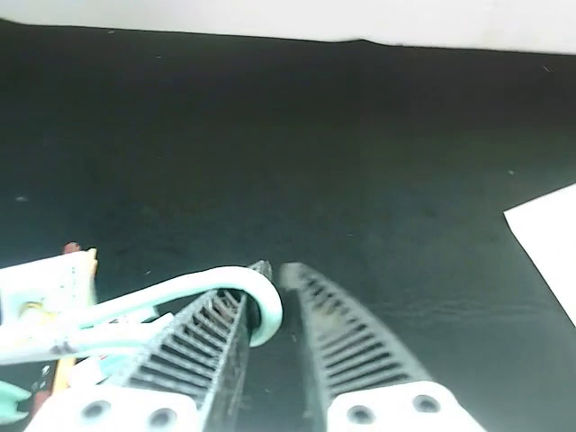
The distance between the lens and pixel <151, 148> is 42.2cm.
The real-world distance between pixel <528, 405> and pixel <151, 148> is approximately 42.0cm.
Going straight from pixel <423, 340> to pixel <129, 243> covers 27.7cm.
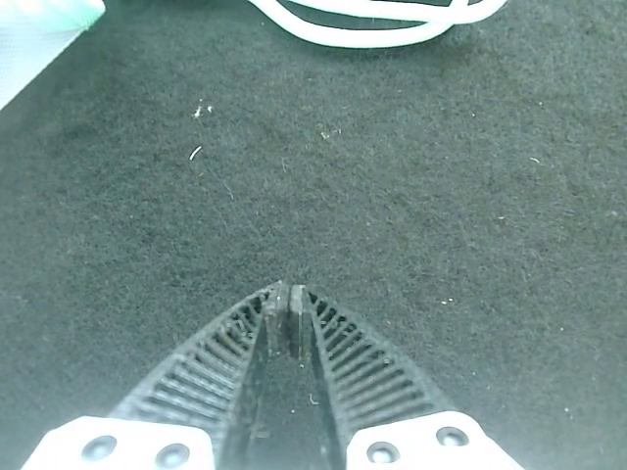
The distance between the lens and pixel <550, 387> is 15.2cm.
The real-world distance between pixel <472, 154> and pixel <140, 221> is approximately 13.2cm.
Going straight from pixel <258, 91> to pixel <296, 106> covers 1.7cm.
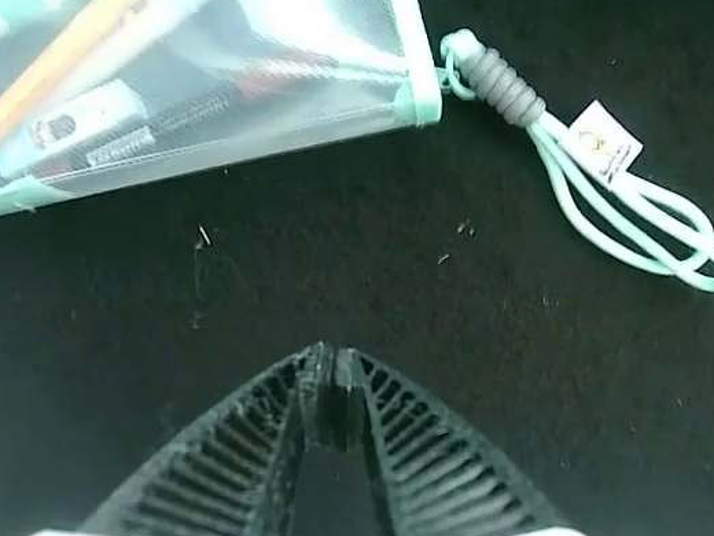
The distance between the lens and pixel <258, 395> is 11.9cm.
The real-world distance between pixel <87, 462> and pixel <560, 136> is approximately 24.2cm.
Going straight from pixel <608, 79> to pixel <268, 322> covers 18.5cm.
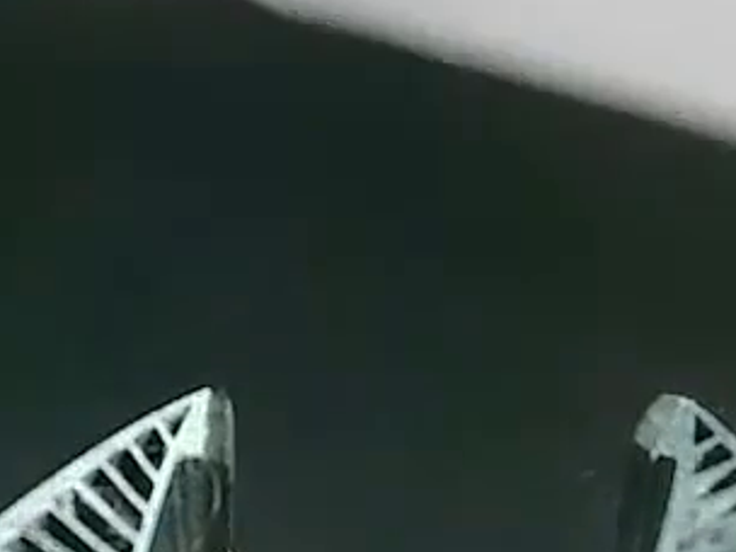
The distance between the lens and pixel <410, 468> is 41.9cm.
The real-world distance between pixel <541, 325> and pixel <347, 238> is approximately 9.6cm.
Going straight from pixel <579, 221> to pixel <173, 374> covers 19.4cm.
